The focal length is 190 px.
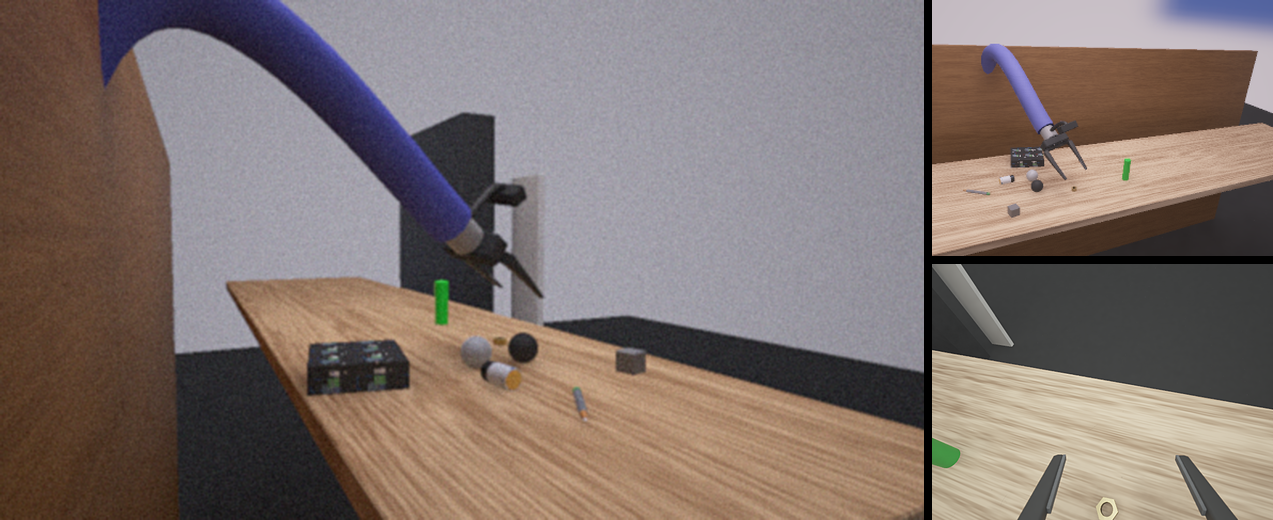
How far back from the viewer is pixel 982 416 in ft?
0.935

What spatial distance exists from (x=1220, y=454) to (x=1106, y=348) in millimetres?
1447

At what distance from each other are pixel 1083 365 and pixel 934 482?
131.6 centimetres

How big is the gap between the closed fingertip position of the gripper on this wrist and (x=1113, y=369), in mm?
1326

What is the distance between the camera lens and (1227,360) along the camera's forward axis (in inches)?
53.34

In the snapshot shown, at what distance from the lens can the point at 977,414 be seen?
28.9 cm

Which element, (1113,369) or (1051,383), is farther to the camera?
(1113,369)

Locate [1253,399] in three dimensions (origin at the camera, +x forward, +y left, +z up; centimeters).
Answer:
(116.6, -91.5, -4.4)

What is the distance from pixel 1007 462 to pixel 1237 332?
181.0cm

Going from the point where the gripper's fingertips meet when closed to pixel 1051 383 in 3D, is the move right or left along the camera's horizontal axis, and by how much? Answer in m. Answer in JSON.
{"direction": "left", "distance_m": 0.094}

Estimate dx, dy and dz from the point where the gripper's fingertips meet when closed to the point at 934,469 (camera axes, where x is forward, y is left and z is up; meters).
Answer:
(0.106, 0.231, -0.052)

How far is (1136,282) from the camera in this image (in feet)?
6.993

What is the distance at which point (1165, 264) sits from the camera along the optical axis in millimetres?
2274

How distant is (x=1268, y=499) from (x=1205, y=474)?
5.6cm

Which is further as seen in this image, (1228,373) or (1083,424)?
(1228,373)

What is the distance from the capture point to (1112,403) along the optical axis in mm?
268

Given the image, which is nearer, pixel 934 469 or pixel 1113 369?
pixel 934 469

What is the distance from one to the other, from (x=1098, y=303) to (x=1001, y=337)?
1.005 m

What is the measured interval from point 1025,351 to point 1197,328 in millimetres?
1483

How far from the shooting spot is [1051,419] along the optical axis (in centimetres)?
26.7

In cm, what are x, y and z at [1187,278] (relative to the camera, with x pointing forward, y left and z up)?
(203.7, -90.9, 120.9)

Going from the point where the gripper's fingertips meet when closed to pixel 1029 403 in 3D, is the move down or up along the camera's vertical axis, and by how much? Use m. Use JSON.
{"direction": "up", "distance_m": 0.032}

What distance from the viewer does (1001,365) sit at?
344 mm

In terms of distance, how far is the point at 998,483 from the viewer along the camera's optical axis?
22.7 cm

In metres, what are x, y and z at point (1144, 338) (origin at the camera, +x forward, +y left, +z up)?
(1.600, -0.349, 0.447)
